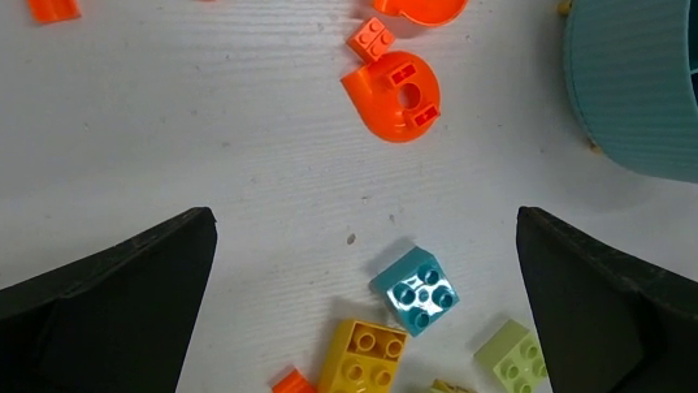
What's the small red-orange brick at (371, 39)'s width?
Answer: Approx. 1.8 cm
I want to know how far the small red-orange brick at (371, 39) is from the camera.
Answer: Approx. 24.8 cm
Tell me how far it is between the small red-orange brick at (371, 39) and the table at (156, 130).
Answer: Approx. 10.8 cm
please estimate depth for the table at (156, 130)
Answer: Approx. 22.5 cm
